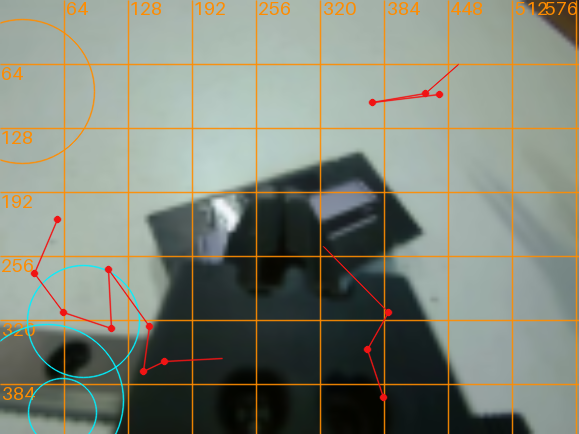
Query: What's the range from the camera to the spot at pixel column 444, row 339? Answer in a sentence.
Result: From the viewpoint of this photo, the spot at pixel column 444, row 339 is 13.2cm away.
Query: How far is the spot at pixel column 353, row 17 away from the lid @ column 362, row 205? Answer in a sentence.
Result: The straight-line distance between the spot at pixel column 353, row 17 and the lid @ column 362, row 205 is 24.9cm.
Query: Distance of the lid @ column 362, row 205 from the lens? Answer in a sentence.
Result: The range from the camera to the lid @ column 362, row 205 is 13.7cm.
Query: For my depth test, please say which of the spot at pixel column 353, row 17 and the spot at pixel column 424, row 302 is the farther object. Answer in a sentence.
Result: Comparing the spot at pixel column 353, row 17 with the spot at pixel column 424, row 302, the object at greater depth is the spot at pixel column 353, row 17.
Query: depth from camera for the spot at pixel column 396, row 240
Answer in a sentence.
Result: From the viewpoint of this photo, the spot at pixel column 396, row 240 is 13.1cm away.
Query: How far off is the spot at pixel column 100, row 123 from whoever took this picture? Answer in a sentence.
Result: The spot at pixel column 100, row 123 lies at roughly 14.5cm from the camera.
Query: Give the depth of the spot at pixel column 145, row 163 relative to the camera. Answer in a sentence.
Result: The spot at pixel column 145, row 163 is at a depth of 14.0cm.
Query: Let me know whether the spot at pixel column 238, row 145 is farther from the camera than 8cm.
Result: Yep
